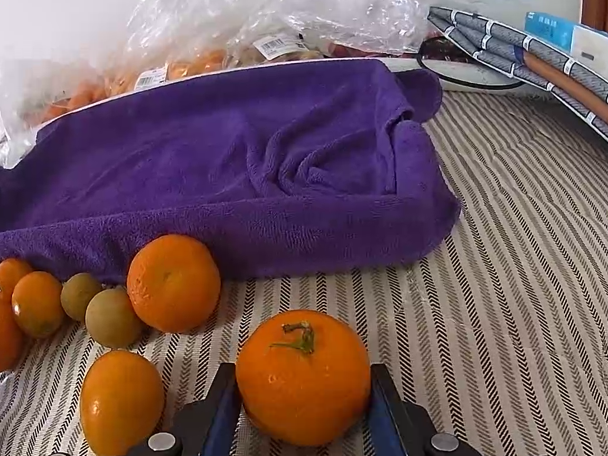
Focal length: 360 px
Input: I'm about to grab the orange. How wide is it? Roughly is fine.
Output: Around 4 cm across.
